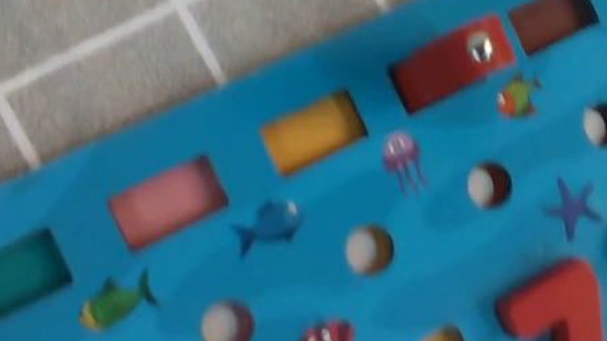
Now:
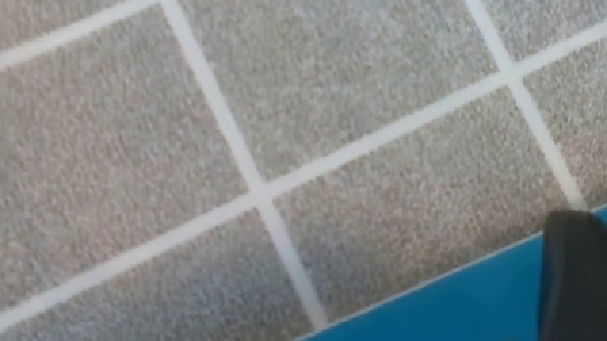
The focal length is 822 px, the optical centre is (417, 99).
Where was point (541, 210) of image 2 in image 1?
[362, 12]
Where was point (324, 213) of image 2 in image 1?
[222, 14]
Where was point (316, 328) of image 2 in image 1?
[219, 85]
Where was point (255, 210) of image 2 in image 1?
[175, 12]
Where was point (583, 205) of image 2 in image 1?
[387, 8]
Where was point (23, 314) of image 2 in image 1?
[21, 82]
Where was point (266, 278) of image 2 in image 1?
[186, 55]
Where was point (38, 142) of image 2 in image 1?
out of view
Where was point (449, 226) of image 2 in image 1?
[304, 23]
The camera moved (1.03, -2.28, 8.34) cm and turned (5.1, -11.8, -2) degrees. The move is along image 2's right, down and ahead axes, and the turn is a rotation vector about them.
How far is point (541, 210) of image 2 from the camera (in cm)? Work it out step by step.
Same point in image 1: (362, 12)
Lens distortion: small
With the camera's turn undone = (362, 12) rotated by (-5.1, 11.8, 2) degrees = (534, 86)
Parallax in y = 86 - 210 = -124 px
Pixels from centre = 86 - 99 = -13 px
Depth = (focal length * move down - pixels from centre * move ahead) / parallax = (822 * (-2.28) - (-13) * 8.34) / (-124) = (-1874.16 - (-108.42)) / (-124) = -1765.74 / (-124) = 14.2 cm
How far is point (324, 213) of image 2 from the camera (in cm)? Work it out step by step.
Same point in image 1: (222, 14)
Lens distortion: small
With the camera's turn undone = (222, 14) rotated by (-5.1, 11.8, 2) degrees = (397, 85)
Parallax in y = 85 - 213 = -128 px
Pixels from centre = 85 - 99 = -14 px
Depth = (focal length * move down - pixels from centre * move ahead) / parallax = (822 * (-2.28) - (-14) * 8.34) / (-128) = (-1874.16 - (-116.76)) / (-128) = -1757.4 / (-128) = 13.7 cm
